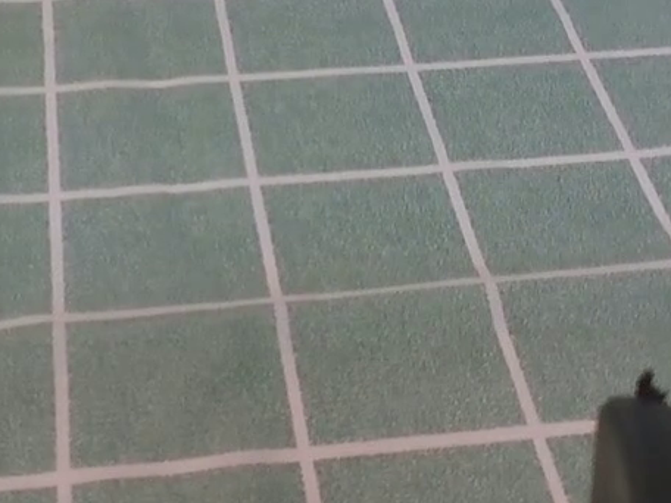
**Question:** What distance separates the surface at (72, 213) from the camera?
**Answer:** About 31.2 cm

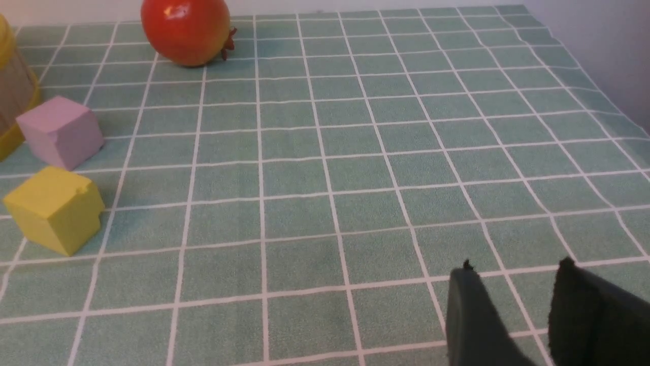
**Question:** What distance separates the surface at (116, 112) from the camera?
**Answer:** About 38.6 cm

